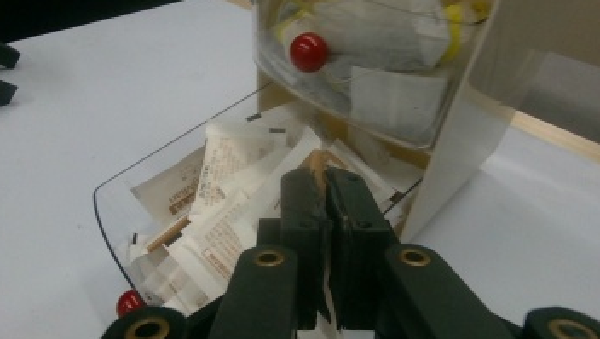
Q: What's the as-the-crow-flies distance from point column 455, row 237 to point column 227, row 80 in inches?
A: 10.8
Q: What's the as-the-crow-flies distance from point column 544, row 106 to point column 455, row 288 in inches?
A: 72.3
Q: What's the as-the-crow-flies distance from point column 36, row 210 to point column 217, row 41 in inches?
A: 11.8
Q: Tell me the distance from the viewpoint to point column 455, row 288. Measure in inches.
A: 2.5
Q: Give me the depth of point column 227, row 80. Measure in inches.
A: 15.9
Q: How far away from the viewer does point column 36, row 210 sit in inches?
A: 10.1
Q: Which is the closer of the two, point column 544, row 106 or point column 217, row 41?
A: point column 217, row 41
